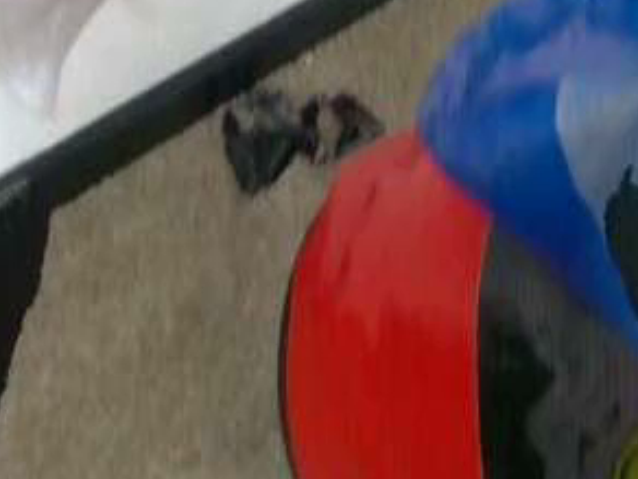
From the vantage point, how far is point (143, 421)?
464 millimetres

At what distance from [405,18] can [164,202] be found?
25.6cm

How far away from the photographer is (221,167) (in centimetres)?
54.1

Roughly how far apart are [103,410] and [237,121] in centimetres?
19.5

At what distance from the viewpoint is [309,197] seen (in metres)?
0.552

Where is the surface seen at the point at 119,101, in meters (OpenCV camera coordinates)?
(-0.136, -0.070, 0.473)

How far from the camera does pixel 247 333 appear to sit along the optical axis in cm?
50.4

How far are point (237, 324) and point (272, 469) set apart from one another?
0.079m

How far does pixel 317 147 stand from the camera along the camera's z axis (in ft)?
1.860

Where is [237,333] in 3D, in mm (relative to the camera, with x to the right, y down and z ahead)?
(-58, 50, 502)

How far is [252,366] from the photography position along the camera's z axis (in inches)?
19.58

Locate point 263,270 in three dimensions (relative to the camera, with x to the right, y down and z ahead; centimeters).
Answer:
(-4.1, 1.7, 52.3)

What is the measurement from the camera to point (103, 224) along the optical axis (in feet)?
1.642

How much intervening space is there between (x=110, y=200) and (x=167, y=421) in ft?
0.421

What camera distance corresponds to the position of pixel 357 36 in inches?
24.14

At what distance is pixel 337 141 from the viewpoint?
57.4 centimetres
